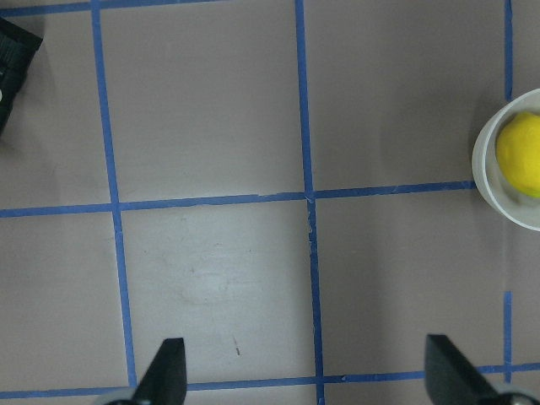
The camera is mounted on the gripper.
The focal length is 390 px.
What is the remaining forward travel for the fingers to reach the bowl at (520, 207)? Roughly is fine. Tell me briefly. Roughly 32cm.
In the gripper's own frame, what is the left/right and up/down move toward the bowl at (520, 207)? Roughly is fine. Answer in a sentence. Jog 29cm right and 2cm up.
